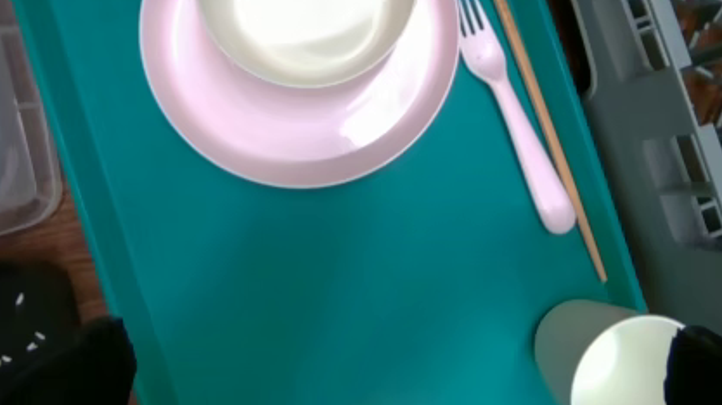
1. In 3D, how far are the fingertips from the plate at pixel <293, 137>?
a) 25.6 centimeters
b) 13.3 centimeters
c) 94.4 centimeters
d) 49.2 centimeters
a
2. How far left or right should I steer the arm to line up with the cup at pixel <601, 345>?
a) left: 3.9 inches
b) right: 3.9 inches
b
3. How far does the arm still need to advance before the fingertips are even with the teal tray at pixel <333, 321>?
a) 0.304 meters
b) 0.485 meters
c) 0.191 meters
c
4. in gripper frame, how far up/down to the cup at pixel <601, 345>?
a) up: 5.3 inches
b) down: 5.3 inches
b
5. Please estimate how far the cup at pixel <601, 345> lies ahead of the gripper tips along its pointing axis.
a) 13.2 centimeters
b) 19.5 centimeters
a
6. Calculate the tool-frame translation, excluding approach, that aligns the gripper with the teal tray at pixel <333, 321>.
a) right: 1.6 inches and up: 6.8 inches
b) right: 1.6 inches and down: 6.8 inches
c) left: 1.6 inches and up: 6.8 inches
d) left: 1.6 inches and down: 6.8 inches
d
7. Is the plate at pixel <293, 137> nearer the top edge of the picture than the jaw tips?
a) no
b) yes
b
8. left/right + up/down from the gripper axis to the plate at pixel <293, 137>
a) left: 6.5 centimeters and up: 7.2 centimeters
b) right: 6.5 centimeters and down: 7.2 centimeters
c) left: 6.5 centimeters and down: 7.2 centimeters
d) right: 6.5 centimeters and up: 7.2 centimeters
c
